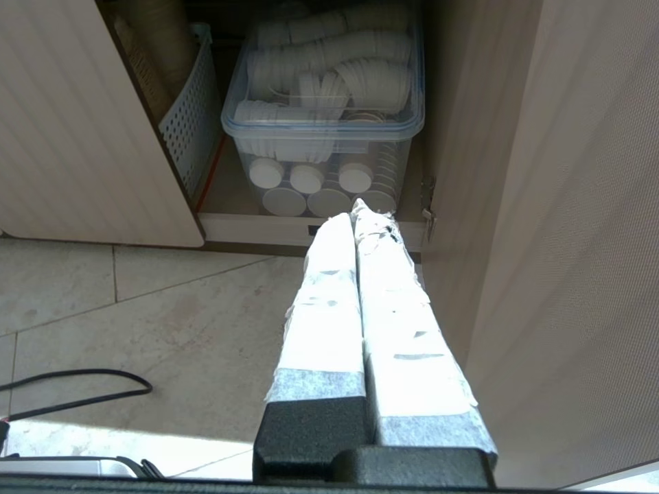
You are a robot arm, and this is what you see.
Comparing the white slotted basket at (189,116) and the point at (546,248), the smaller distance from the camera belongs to the point at (546,248).
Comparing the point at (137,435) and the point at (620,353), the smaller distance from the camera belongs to the point at (620,353).
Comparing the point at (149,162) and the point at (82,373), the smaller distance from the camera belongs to the point at (149,162).
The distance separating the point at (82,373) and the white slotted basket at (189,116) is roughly 493 mm.
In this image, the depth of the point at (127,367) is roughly 764 mm.
